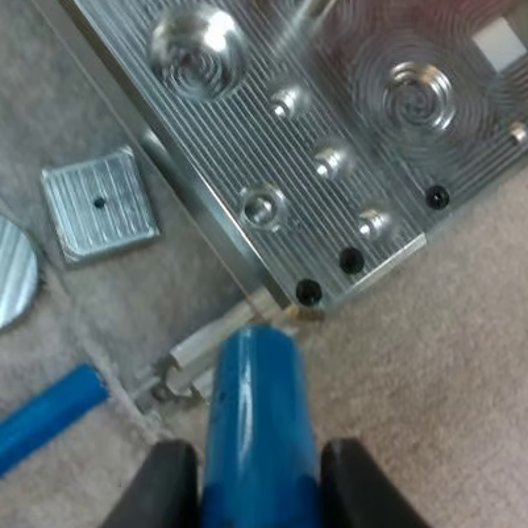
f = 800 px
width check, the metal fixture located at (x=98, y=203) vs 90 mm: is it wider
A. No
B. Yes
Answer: A. No
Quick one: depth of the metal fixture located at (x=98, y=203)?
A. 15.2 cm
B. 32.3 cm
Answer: B. 32.3 cm
